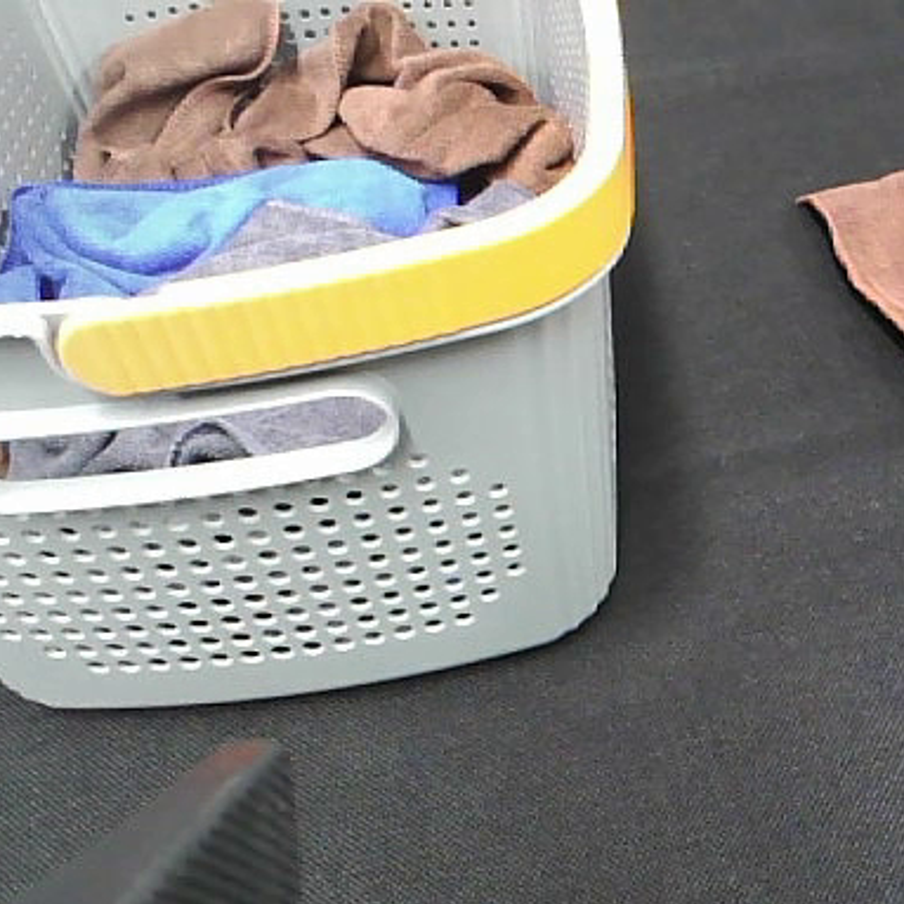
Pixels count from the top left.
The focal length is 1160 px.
Q1. Left or right of the gripper: the basket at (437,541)? Answer in a sentence.
A1. The side of the gripper that the basket is on is the left.

Q2. would 0.1 m of forward travel leave the gripper short of the basket
(yes/no)
A2. yes

